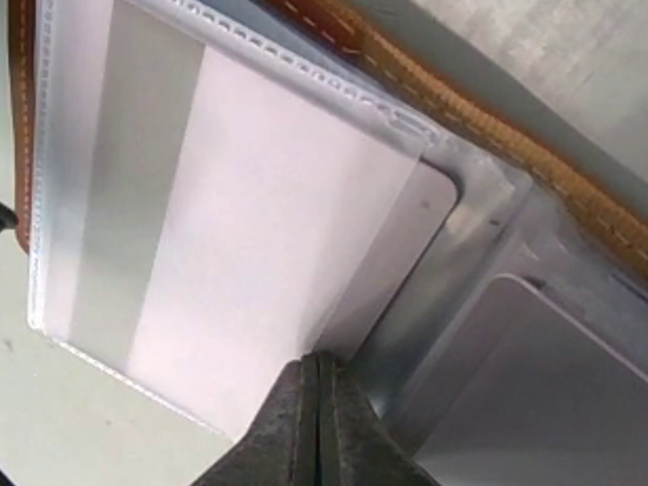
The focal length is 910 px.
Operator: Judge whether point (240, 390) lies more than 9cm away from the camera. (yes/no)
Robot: Yes
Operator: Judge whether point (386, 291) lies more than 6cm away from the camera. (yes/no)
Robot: Yes
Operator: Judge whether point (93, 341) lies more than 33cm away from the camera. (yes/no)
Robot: No
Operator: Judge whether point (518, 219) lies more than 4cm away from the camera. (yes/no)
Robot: Yes
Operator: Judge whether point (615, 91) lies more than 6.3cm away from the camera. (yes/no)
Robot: Yes
